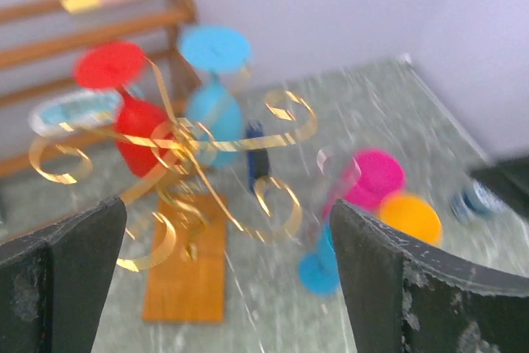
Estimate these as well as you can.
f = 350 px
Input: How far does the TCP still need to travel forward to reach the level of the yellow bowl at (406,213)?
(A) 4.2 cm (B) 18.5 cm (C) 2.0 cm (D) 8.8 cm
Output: (B) 18.5 cm
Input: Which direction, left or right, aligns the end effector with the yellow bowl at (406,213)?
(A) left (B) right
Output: (B) right
